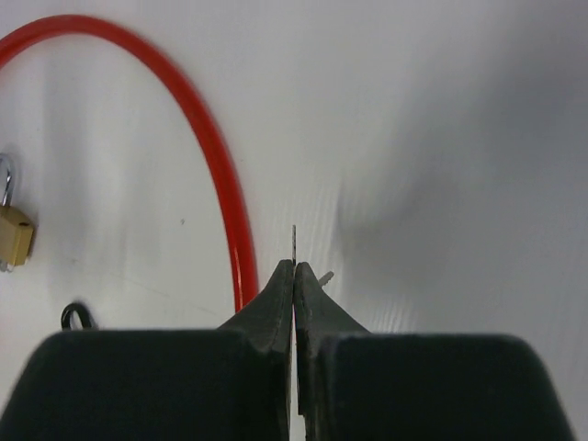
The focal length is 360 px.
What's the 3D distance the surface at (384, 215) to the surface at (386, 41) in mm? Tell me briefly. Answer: About 85 millimetres, straight-line.
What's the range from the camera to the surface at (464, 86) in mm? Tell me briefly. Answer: About 161 millimetres from the camera.
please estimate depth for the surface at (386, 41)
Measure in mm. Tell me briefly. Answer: About 174 millimetres from the camera.
